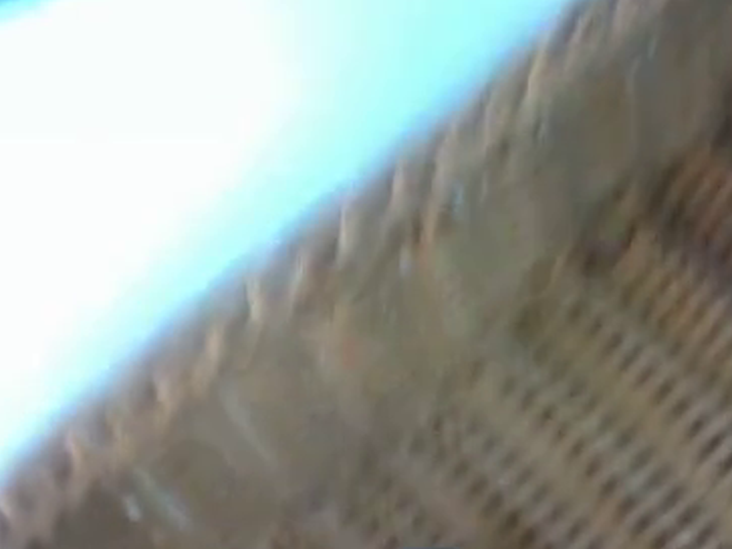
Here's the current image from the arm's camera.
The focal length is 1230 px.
What depth would a depth sensor at the camera report for the surface at (363, 101)? Answer in cm. Tell me briefly. From where the picture was taken, the surface at (363, 101) is about 32.4 cm away.
What is the Euclidean distance between the surface at (202, 354) and the surface at (519, 438)? Answer in cm. Tell me briefly. The Euclidean distance from the surface at (202, 354) to the surface at (519, 438) measures 8.5 cm.
is the surface at (519, 438) nearer to camera compared to the surface at (101, 537) no
How far does the surface at (202, 354) lie from the point of view of this shot? Answer in cm. Tell me briefly. The distance from the camera to the surface at (202, 354) is 23.7 cm.
From this vantage point, how far off is the surface at (275, 152)? Answer in cm. Tell me briefly. The camera is separated from the surface at (275, 152) by 32.1 cm.
What's the distance from my viewpoint to the surface at (525, 87)? Answer in cm. Tell me briefly. The camera sees the surface at (525, 87) at a depth of 25.0 cm.
Please compute the straight-line distance between the surface at (525, 87) and the surface at (101, 537). Answer in cm. Tell me briefly. The 3D distance between the surface at (525, 87) and the surface at (101, 537) comes to 12.2 cm.
